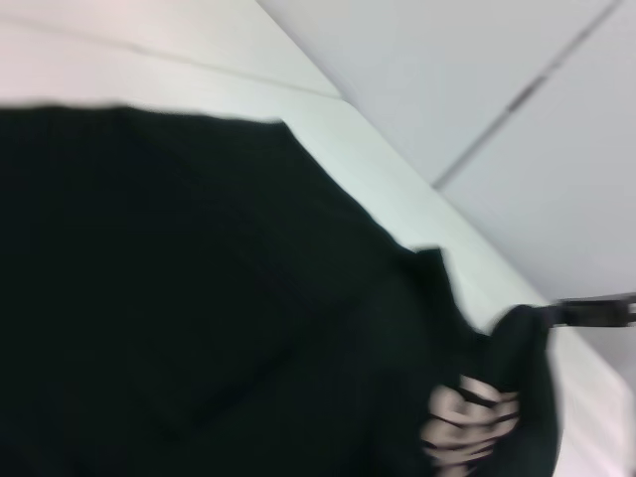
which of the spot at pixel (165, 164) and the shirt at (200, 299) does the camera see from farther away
the spot at pixel (165, 164)
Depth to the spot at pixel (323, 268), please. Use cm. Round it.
around 47 centimetres
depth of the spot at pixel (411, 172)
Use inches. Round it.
around 36 inches
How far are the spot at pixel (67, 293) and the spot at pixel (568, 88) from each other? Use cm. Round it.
around 76 centimetres
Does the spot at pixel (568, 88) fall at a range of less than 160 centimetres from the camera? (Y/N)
Y
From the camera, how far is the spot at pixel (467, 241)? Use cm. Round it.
around 84 centimetres
